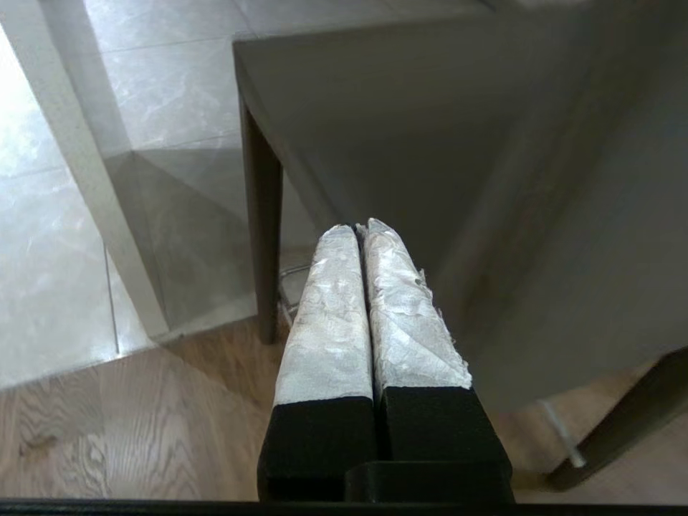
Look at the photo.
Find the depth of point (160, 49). Looks like 161.0 cm.
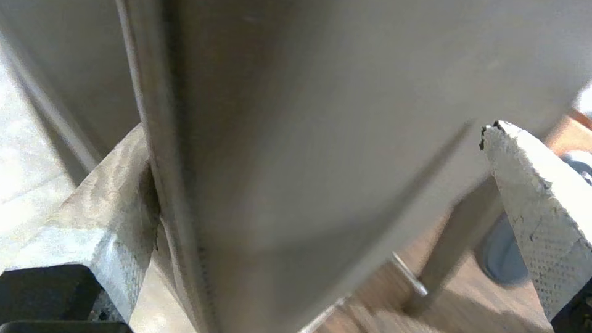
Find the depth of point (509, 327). Looks like 75.9 cm.
